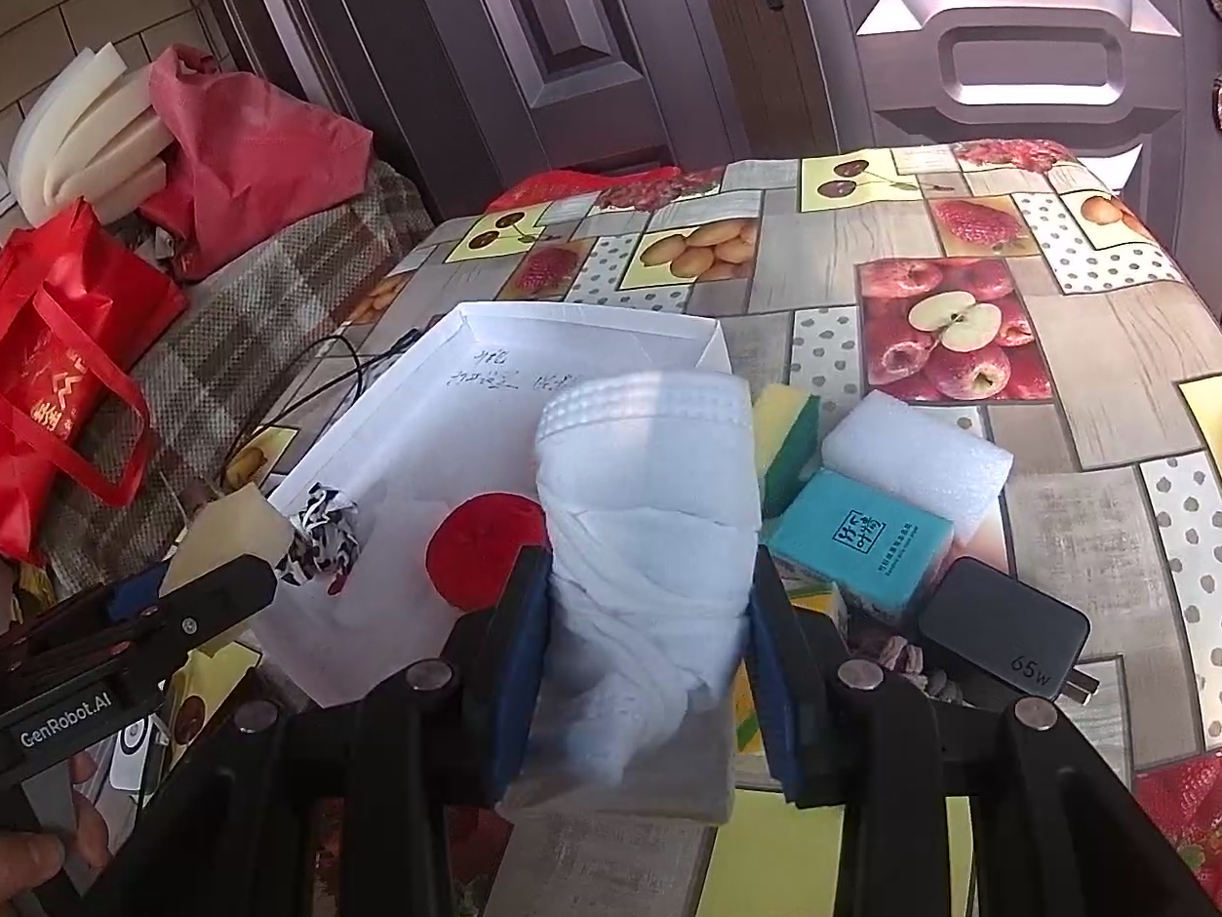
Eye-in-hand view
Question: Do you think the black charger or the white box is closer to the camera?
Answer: black charger

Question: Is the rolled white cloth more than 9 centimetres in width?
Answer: no

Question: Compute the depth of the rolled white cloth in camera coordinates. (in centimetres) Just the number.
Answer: 10

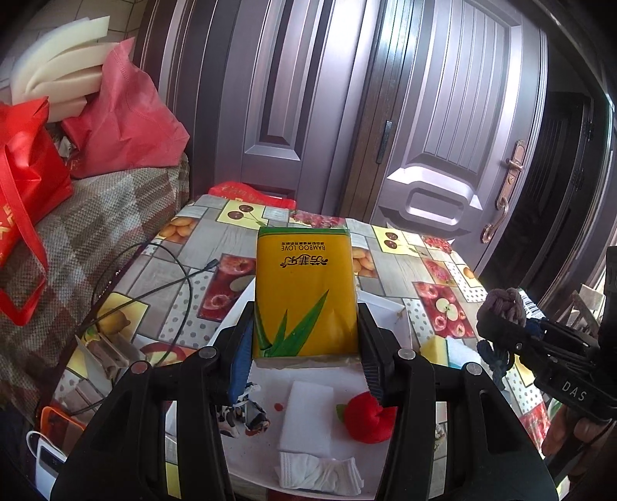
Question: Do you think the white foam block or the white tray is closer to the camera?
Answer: white tray

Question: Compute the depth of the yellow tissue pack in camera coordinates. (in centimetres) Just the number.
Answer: 11

